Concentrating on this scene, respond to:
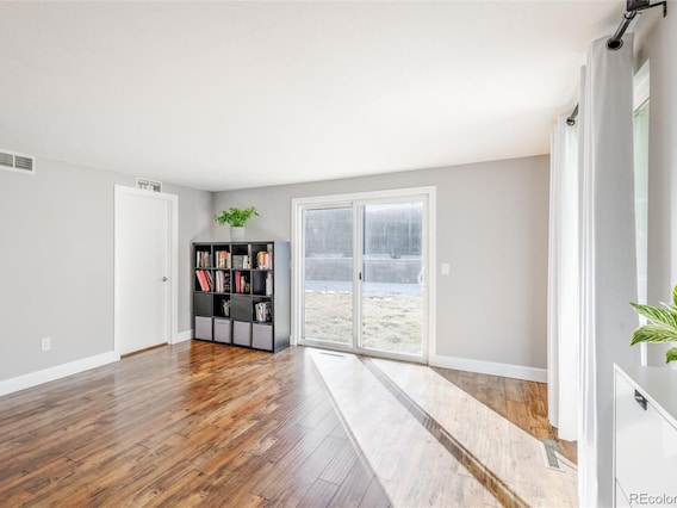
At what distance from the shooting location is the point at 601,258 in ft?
5.03

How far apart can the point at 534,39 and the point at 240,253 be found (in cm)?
419

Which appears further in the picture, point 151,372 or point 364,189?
point 364,189

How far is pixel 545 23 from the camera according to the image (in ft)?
5.00

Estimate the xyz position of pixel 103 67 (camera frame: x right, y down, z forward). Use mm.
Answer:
(-1203, -952, 1760)

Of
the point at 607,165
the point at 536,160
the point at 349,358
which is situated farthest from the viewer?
the point at 349,358

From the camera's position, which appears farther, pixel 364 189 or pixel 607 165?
pixel 364 189

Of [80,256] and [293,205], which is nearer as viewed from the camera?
[80,256]

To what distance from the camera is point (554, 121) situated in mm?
2614

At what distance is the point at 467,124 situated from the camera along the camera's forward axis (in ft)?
8.80

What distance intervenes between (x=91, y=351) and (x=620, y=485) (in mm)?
4531

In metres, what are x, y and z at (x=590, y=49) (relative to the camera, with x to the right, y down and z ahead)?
(1.11, -0.90, 1.61)

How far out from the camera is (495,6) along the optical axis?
55.5 inches

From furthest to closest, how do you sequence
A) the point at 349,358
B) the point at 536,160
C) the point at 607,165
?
the point at 349,358, the point at 536,160, the point at 607,165

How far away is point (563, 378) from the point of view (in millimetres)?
2448

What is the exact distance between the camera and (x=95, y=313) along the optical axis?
387cm

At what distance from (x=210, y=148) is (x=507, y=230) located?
3.03 metres

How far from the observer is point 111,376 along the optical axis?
3584 mm

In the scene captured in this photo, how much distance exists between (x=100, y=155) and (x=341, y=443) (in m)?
3.36

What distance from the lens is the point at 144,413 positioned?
2785 mm

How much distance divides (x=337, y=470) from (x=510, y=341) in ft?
7.93

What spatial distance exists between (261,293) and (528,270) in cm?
319

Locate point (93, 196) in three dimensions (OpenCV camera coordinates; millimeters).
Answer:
(-2735, -645, 3842)
